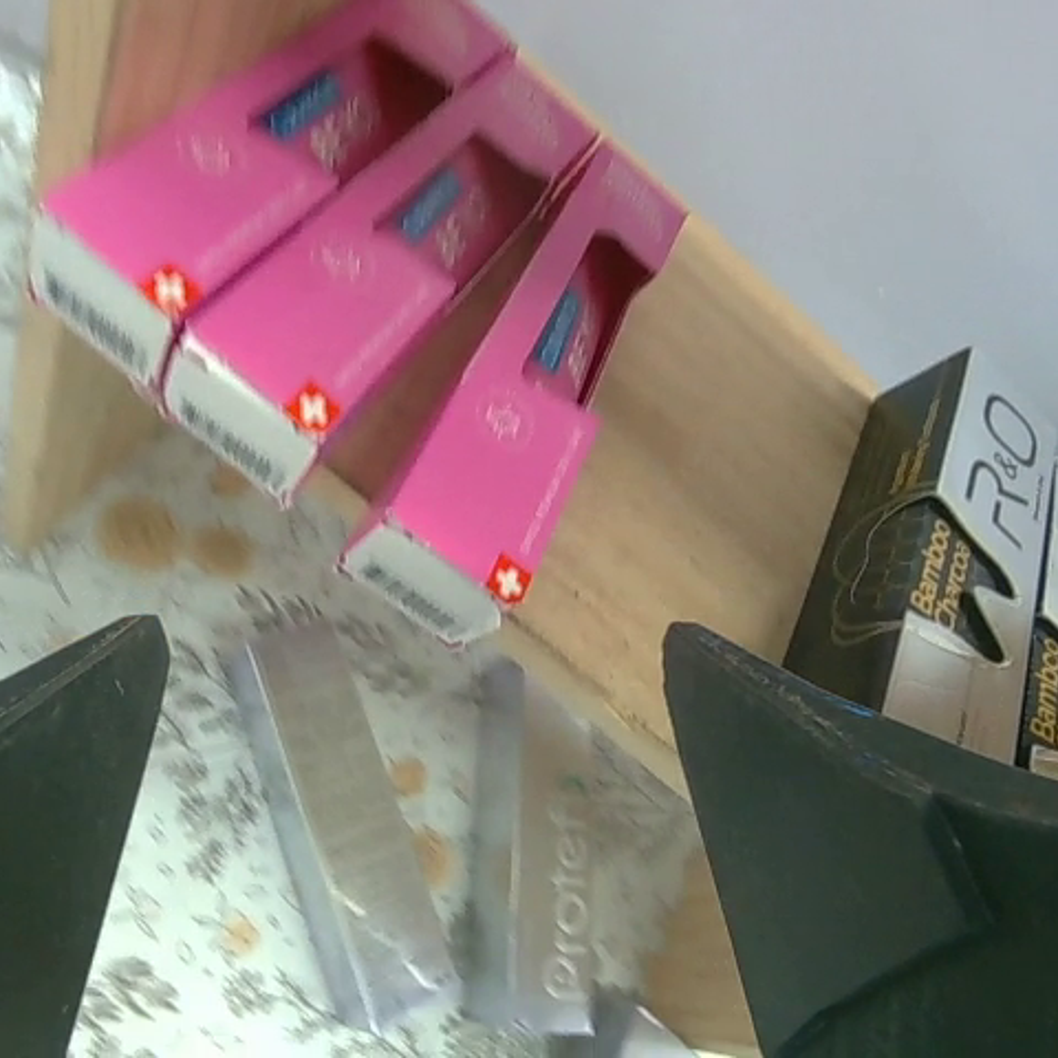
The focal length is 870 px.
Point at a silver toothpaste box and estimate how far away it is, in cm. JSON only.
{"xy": [344, 836], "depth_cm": 36.3}
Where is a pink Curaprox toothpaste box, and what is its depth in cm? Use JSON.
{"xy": [144, 232], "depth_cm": 17.7}
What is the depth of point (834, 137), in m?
0.470
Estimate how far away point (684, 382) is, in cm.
29.0
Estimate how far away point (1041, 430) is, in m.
0.303
